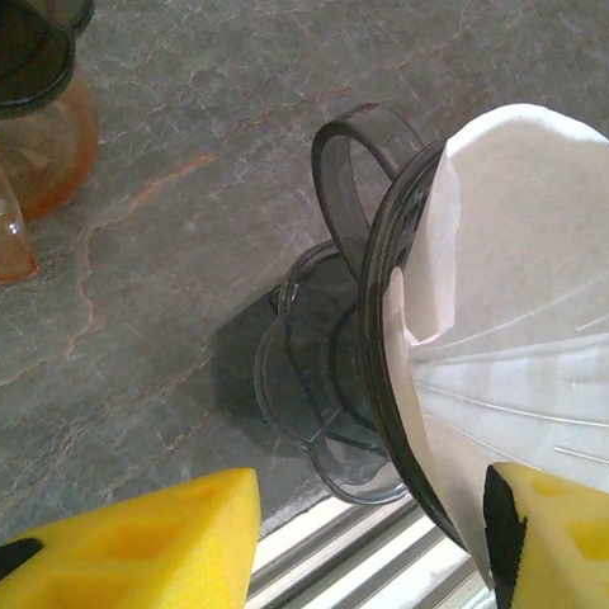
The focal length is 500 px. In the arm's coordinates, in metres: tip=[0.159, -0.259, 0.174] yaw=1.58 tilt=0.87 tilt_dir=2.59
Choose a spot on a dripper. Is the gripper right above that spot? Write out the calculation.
Dripper: pixel (378, 330)
Spot straight below the gripper: (371, 490)
Gap right in the image ≈ -0.004 m
Gap up in the image ≈ 0.028 m
Image right, in the arm's axes = (cos(yaw), sin(yaw)) = (cos(1.58), sin(1.58)) = (-0.009, 1.000)
Image up, in the arm's axes = (-sin(yaw), cos(yaw)) = (-1.000, -0.009)
Move = gap right * image right + gap up * image up = -0.004 * (-0.009, 1.000) + 0.028 * (-1.000, -0.009) = (-0.028, -0.004) m
Goal = tip + move = (0.159, -0.259) + (-0.028, -0.004) = (0.131, -0.263) m
Distance to move = sqrt((-0.028)^2 + (-0.004)^2) = 0.028 m
Lined up (within 0.02 m)? 0.028 >= 0.02, so no
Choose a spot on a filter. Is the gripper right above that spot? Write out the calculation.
Filter: pixel (562, 330)
Spot straight below the gripper: (371, 490)
Gap right in the image ≈ 0.076 m
Gap up in the image ≈ 0.040 m
Image right, in the arm's axes = (cos(yaw), sin(yaw)) = (cos(1.58), sin(1.58)) = (-0.009, 1.000)
Image up, in the arm's axes = (-sin(yaw), cos(yaw)) = (-1.000, -0.009)
Move = gap right * image right + gap up * image up = 0.076 * (-0.009, 1.000) + 0.040 * (-1.000, -0.009) = (-0.041, 0.076) m
Goal = tip + move = (0.159, -0.259) + (-0.041, 0.076) = (0.118, -0.183) m
Distance to move = sqrt((-0.041)^2 + 0.076^2) = 0.086 m
Lined up (within 0.02 m)? 0.086 >= 0.02, so no
